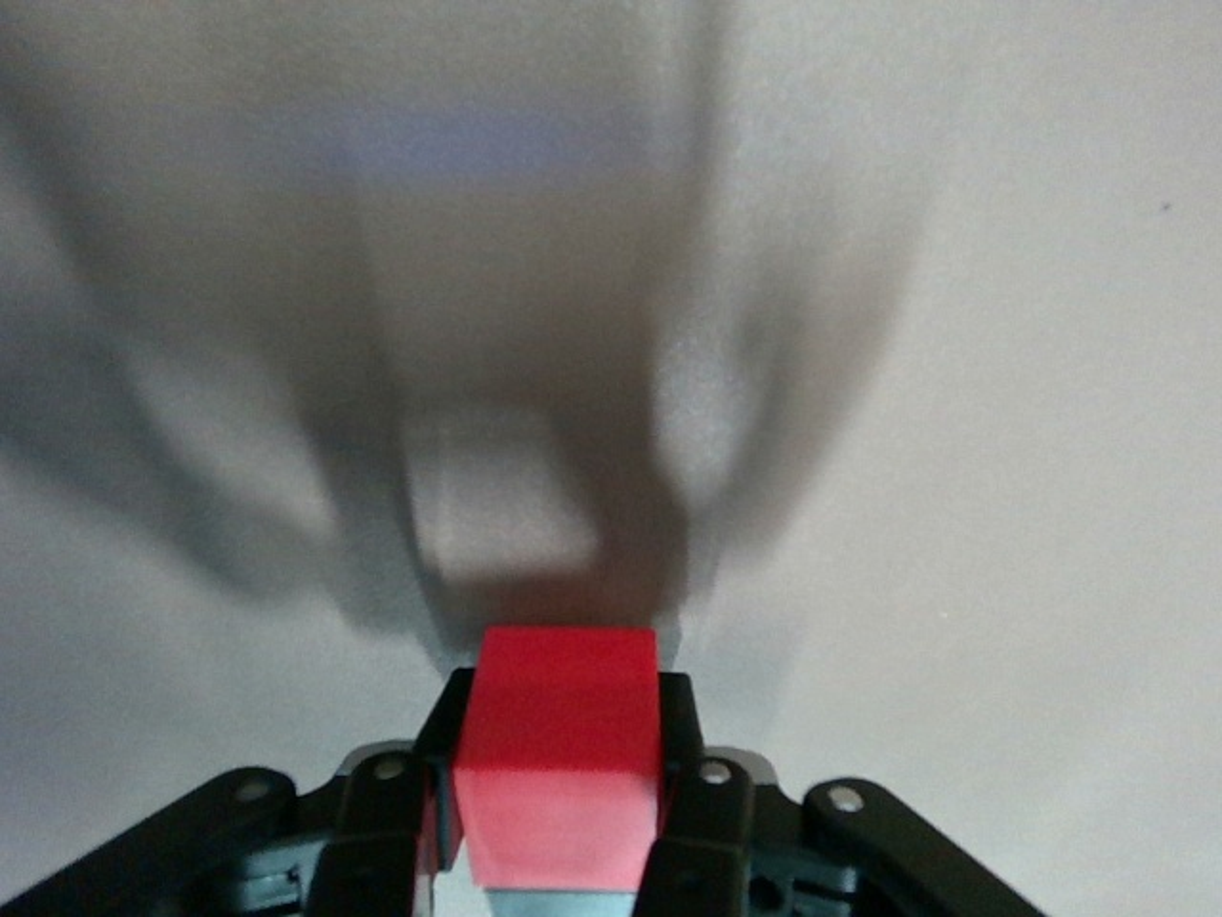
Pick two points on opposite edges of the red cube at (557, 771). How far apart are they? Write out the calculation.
True size ≈ 3.3 cm
Opposite edges: (449, 771), (661, 771)
Size in the image = 661 - 449 = 212 px
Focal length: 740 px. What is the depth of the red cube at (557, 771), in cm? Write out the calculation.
Depth = focal length × true size / size in the image = 740 × 3.3 / 212 = 11.5 cm
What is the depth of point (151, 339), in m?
0.104
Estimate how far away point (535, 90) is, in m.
0.088
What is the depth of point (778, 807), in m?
0.115
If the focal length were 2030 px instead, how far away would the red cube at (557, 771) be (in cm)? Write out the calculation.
Depth = focal length × true size / size in the image = 2030 × 3.3 / 212 = 31.6 cm
